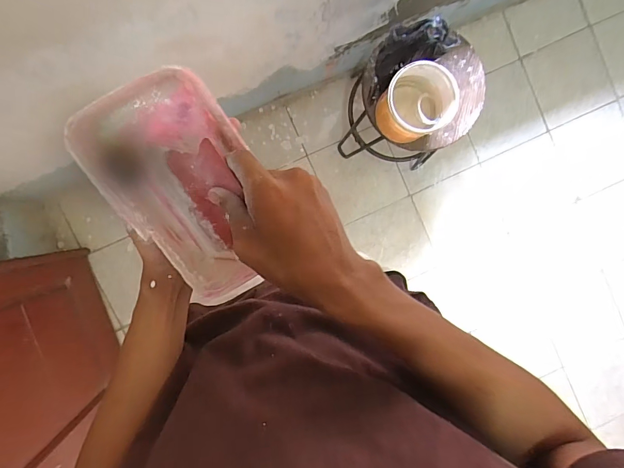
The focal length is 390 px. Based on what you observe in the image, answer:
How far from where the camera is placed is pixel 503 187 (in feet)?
5.261

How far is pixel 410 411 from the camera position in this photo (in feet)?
0.891

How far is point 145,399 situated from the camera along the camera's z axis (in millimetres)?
362

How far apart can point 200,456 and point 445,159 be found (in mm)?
1451

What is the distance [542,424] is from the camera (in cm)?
30.6

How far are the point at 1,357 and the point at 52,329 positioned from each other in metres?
0.193

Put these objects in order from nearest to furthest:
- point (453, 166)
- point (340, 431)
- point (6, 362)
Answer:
point (340, 431) → point (6, 362) → point (453, 166)

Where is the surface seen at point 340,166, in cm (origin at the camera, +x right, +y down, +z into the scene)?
(10.9, -25.9, 148.0)

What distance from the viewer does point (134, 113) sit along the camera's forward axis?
0.351m

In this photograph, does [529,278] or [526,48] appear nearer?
[526,48]

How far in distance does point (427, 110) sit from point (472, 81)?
0.162 m

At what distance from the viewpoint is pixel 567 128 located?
1554mm

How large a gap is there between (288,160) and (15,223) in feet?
3.035

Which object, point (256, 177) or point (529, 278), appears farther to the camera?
point (529, 278)

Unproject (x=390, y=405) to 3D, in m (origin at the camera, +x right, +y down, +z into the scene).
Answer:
(0.057, 0.125, 0.282)

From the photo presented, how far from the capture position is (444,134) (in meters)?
1.055

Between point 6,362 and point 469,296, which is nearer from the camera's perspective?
point 6,362

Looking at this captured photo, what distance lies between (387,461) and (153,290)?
0.270 m

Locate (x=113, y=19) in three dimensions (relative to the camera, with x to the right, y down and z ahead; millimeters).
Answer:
(-335, -361, 655)

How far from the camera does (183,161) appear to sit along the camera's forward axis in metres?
0.328

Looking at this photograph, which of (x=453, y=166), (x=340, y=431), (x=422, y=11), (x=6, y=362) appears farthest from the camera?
(x=453, y=166)

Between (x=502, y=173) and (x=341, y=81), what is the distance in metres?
0.742

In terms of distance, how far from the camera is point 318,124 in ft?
4.811
